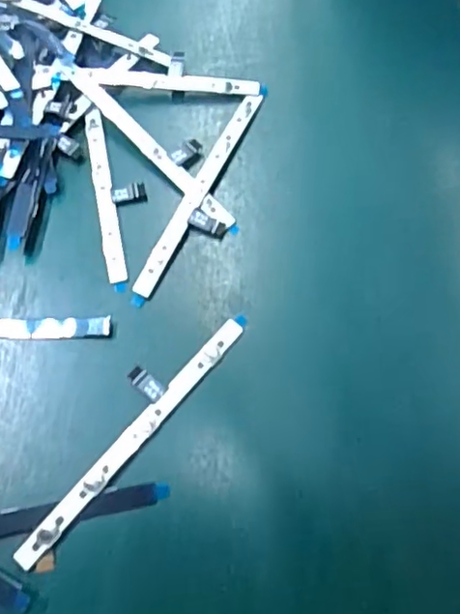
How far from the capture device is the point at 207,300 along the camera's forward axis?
12.5 centimetres

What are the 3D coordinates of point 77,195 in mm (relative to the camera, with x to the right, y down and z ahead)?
(-36, -26, 138)

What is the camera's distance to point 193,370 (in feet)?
0.389

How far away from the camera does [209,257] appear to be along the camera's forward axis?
5.07 inches

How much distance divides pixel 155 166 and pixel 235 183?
0.063ft

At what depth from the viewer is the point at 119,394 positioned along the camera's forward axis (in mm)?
118

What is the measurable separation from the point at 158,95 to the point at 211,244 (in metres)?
0.045

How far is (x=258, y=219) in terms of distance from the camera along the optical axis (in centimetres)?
13.1

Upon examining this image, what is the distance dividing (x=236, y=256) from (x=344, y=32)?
78 mm

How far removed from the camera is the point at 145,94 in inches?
5.76

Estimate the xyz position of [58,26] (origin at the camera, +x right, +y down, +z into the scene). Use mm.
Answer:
(-44, -72, 148)

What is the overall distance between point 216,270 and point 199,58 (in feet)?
0.204

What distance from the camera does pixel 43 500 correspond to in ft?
0.366

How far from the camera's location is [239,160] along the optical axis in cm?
13.7

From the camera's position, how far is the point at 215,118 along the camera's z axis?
5.61 inches

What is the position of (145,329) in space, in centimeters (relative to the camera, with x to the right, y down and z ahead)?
(-1.8, 0.5, 12.4)
